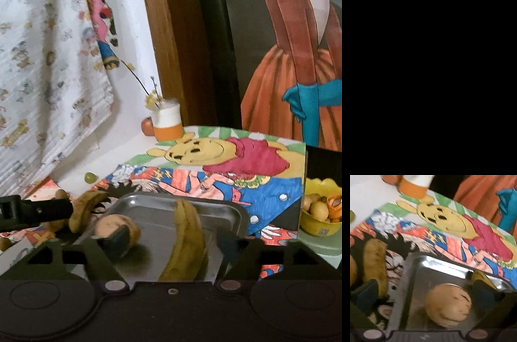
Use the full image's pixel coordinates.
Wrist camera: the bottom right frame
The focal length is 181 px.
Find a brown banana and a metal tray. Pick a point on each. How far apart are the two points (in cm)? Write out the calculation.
Brown banana: pixel (375, 261), depth ≈ 21.4 cm
Metal tray: pixel (438, 267), depth ≈ 29.4 cm
Offset in the image plane ≈ 8.5 cm
Depth offset = 29.4 - 21.4 = 8.0 cm
Total distance = sqrt(offset in the image plane^2 + depth offset^2) = sqrt(8.5^2 + 8.0^2) = 11.7 cm
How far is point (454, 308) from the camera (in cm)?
18.2
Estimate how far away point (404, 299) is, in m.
0.213
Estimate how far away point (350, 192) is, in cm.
39.7
